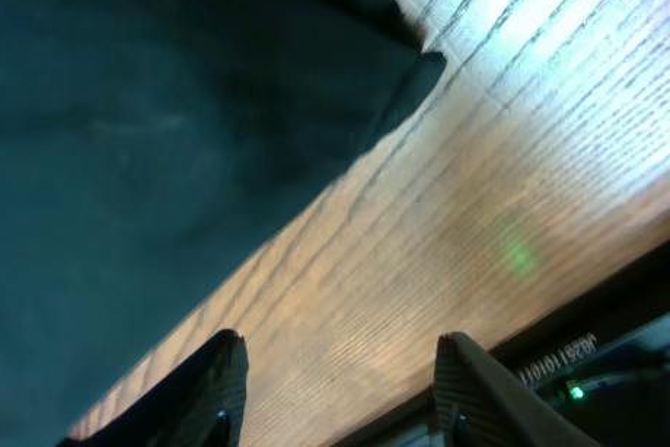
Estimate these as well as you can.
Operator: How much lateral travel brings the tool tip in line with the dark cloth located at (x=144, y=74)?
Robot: 4.9 centimeters left
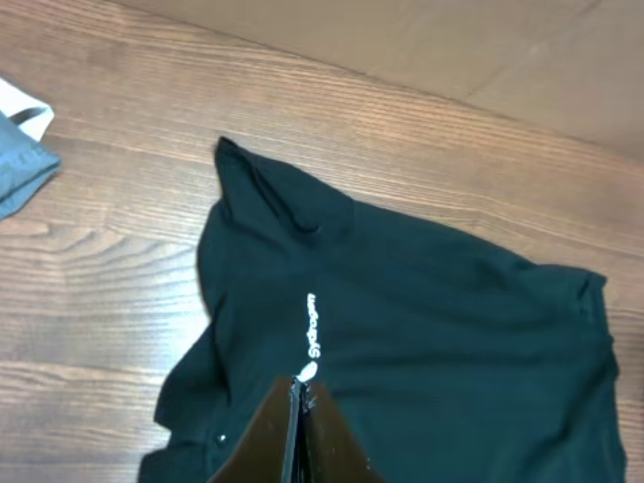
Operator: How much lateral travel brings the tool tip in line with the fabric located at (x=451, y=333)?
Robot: 17.1 centimeters right
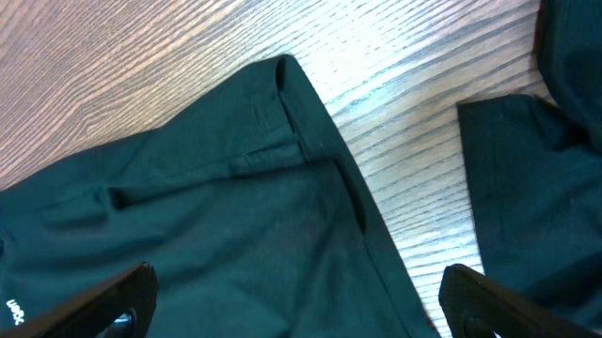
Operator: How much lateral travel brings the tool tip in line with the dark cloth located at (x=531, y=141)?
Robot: 14.4 centimeters right
